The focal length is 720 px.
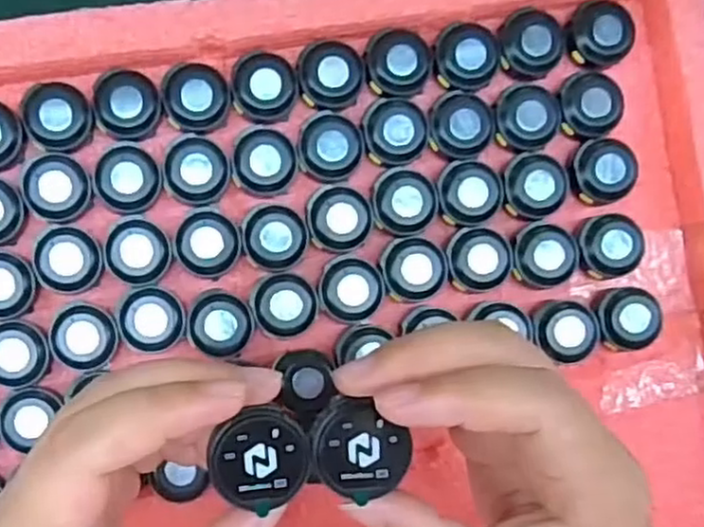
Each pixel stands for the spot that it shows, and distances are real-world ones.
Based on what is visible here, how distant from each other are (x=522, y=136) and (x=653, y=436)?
0.502 ft

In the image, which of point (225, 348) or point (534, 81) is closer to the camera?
point (225, 348)

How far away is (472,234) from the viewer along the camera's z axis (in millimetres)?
342

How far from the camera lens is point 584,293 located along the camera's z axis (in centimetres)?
35.9

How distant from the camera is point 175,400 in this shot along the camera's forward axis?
6.76 inches

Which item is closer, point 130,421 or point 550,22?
point 130,421

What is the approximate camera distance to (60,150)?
12.10 inches

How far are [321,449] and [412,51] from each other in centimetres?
20.1

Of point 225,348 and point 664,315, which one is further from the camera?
point 664,315

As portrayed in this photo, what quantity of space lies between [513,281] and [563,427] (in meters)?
0.161

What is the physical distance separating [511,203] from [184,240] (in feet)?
0.491

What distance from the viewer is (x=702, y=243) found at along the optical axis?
0.362m

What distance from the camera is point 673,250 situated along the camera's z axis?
37.1 centimetres

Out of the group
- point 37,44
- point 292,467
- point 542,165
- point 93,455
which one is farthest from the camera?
point 542,165

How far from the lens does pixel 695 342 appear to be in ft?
1.197

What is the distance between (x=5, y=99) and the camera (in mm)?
314

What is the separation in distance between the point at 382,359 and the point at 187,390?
60 mm

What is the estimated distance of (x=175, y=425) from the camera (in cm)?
17.0

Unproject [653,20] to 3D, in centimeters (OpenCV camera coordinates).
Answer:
(13.7, -11.1, 37.4)

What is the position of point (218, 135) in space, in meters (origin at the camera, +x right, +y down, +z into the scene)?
(-0.062, -0.057, 0.330)

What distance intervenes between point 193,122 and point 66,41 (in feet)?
0.202

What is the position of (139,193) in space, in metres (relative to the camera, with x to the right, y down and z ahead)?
(-0.094, -0.030, 0.313)

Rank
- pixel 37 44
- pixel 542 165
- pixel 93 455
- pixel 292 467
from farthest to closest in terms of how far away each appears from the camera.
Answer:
1. pixel 542 165
2. pixel 37 44
3. pixel 292 467
4. pixel 93 455
